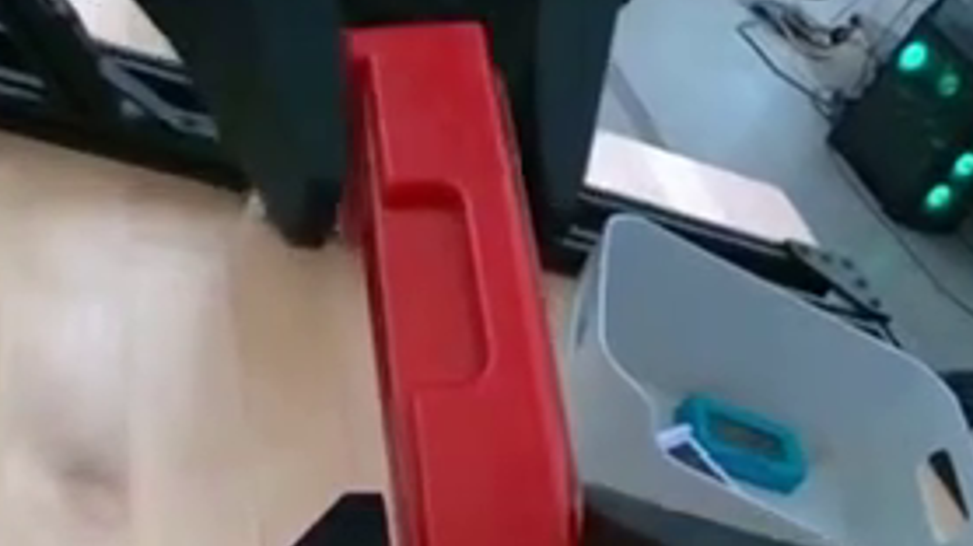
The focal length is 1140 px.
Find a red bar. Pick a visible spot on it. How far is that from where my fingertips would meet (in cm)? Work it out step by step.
Where the fingertips would meet: pixel (487, 544), depth ≈ 10.9 cm
Red bar: pixel (439, 211), depth ≈ 10.8 cm
Forward = object depth - fingertip depth = 10.8 - 10.9 = -0.1 cm
Right of the fingertips ≈ -0.5 cm
Down from the fingertips ≈ -3.2 cm
Distance = √(forward² + right² + down²) = √((-0.1)² + (-0.5)² + (-3.2)²) = 3.2 cm
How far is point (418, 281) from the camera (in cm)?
10.4
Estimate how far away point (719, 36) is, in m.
3.968
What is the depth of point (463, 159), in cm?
11.1
